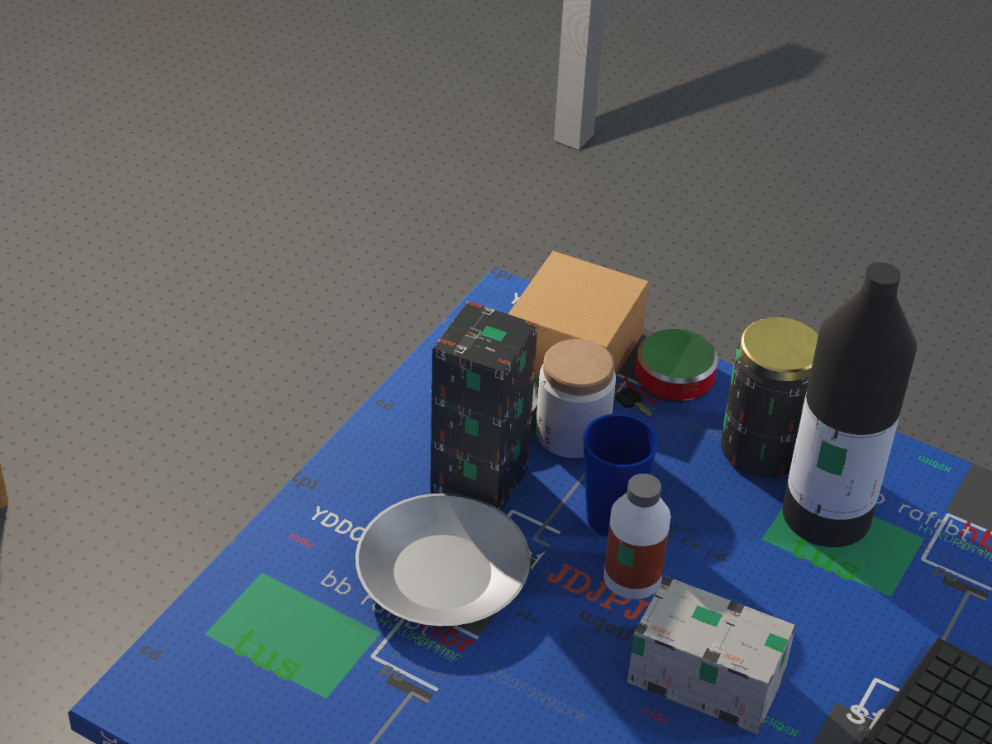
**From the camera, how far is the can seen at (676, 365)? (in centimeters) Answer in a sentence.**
The distance from the camera to the can seen at (676, 365) is 190cm.

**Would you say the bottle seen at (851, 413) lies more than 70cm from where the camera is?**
Yes

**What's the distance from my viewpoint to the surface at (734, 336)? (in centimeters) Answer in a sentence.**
In this image, the depth of the surface at (734, 336) is roughly 308cm.

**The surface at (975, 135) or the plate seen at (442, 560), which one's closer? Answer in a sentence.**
In this photo, of the plate seen at (442, 560) and the surface at (975, 135), the one closer to the camera is the plate seen at (442, 560).

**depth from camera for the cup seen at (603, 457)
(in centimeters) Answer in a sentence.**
From the lens, the cup seen at (603, 457) is about 176cm away.

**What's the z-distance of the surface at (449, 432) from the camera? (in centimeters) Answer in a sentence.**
From where the picture was taken, the surface at (449, 432) is about 173cm away.

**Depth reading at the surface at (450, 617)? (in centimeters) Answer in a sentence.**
The distance between the lens and the surface at (450, 617) is 167cm.

